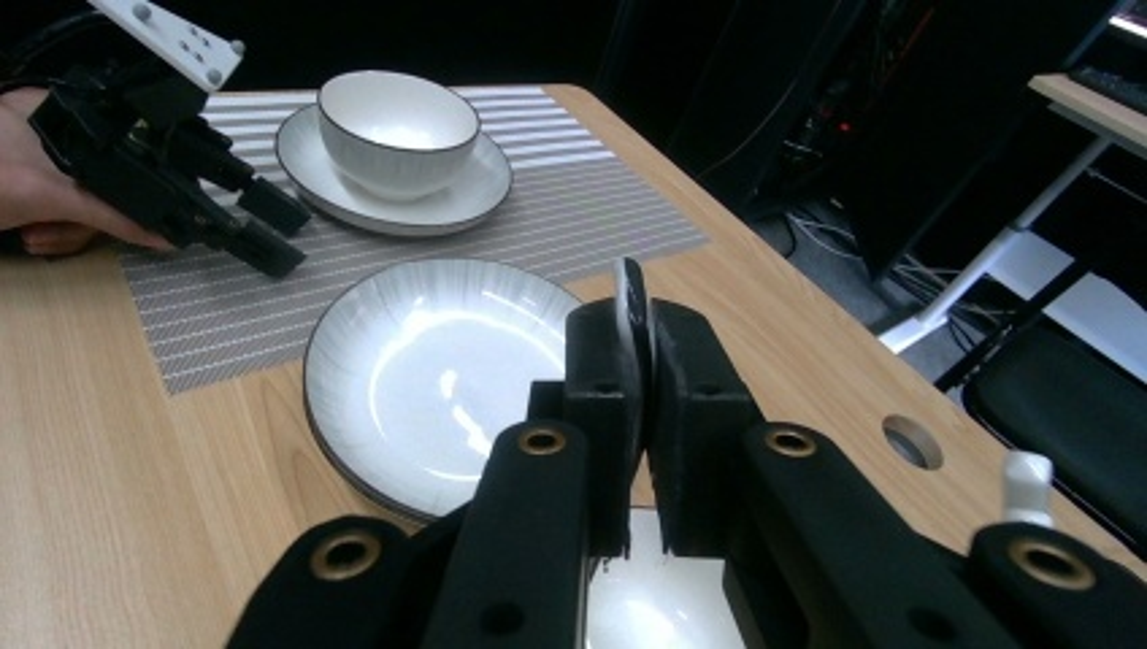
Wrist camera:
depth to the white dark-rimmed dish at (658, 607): 0.240 m
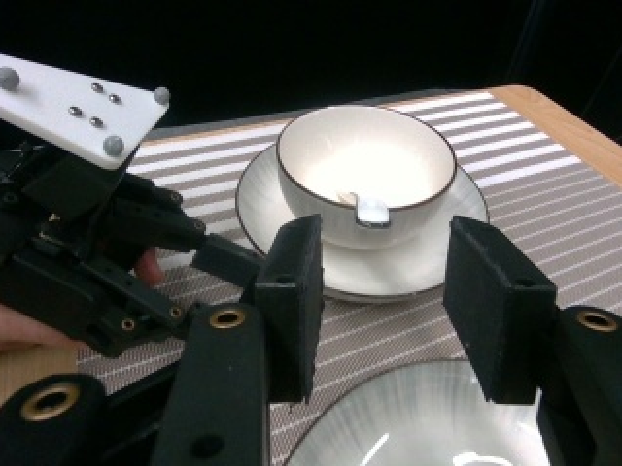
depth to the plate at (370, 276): 0.280 m
